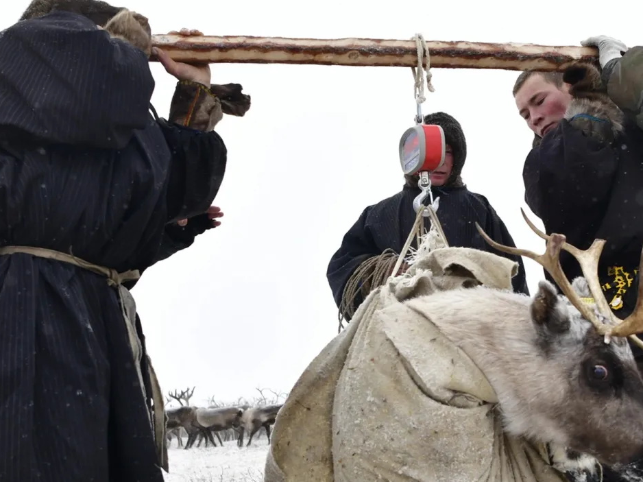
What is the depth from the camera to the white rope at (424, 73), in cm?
315.6
